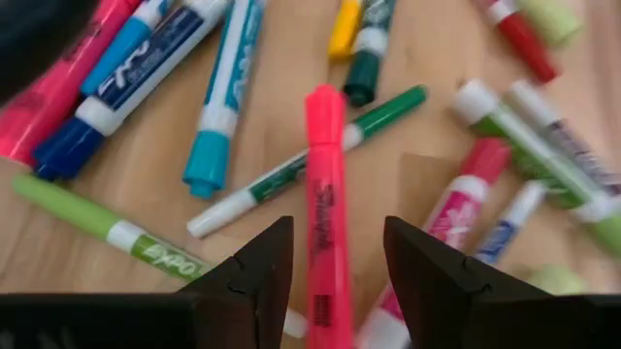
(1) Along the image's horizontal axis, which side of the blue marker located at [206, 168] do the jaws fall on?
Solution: right
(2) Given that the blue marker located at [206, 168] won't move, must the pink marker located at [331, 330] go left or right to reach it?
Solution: left
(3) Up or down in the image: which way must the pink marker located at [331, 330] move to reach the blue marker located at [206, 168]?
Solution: up
